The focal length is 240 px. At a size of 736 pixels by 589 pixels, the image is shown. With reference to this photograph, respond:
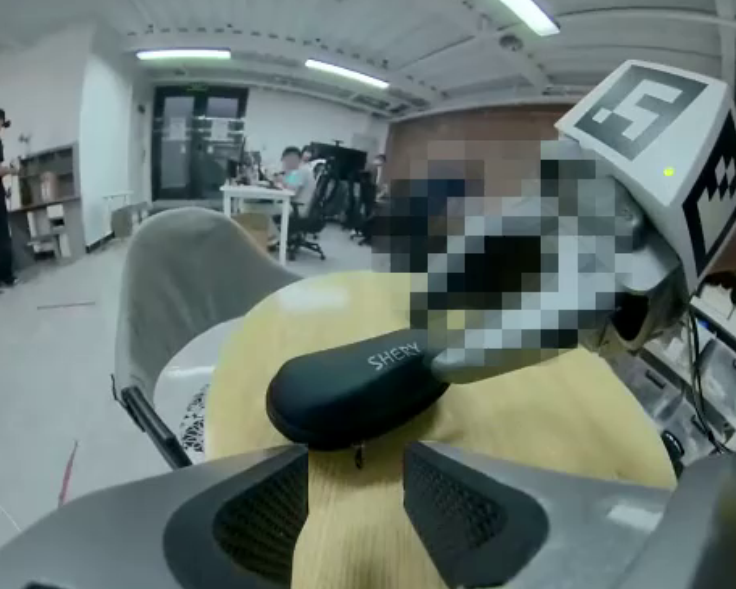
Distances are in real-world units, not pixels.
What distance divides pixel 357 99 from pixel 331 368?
19.190 ft

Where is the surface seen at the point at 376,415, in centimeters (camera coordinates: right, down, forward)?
(0.6, 7.1, 13.3)

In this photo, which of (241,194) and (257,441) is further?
(241,194)

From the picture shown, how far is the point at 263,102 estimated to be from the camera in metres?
4.041

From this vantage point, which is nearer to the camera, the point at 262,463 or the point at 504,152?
the point at 262,463

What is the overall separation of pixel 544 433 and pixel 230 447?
10.67 inches

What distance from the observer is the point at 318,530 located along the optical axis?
0.307 feet

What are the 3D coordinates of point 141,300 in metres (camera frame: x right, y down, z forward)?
(-0.396, 0.001, 0.332)

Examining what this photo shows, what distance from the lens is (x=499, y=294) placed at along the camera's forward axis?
16.1 cm

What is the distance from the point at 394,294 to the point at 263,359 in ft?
0.823

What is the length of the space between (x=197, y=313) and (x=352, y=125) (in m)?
5.782

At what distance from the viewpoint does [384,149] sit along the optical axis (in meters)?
5.302

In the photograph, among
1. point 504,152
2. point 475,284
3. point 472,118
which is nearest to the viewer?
point 475,284

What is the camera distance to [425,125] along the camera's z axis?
14.262 ft

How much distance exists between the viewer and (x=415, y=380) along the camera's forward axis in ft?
0.507

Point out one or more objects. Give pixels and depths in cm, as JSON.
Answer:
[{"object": "case", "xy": [352, 383], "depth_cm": 13.5}, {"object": "grey chair", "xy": [175, 284], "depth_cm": 41.8}]

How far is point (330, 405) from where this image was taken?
0.123 metres

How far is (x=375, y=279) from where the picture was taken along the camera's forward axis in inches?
17.59
